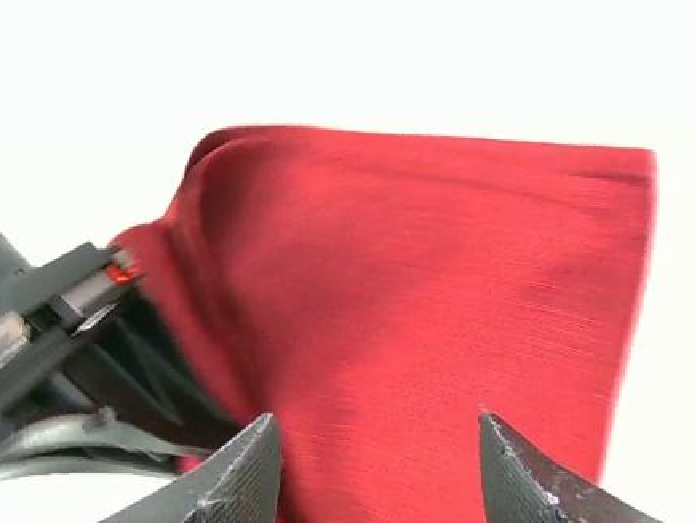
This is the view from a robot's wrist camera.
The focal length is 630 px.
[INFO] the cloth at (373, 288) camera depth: 10 inches
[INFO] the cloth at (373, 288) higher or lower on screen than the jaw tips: higher
